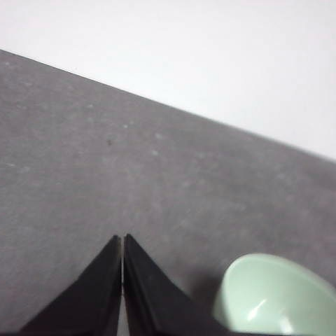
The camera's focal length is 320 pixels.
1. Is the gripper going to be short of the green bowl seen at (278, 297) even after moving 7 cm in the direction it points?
yes
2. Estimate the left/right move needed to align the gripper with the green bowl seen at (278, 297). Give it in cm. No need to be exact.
right by 14 cm
